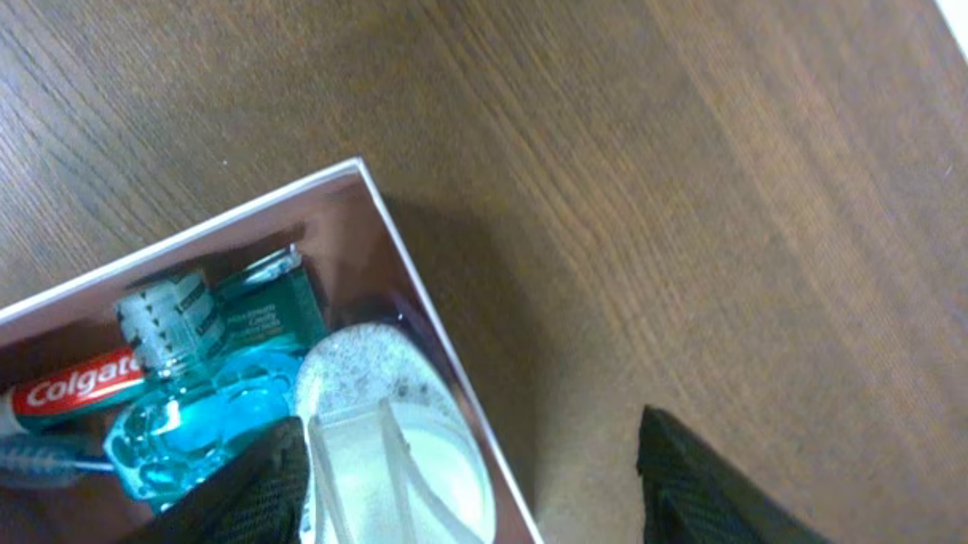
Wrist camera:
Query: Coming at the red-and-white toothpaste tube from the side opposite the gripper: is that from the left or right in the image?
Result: left
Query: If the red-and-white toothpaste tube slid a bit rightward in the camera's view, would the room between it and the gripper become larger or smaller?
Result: smaller
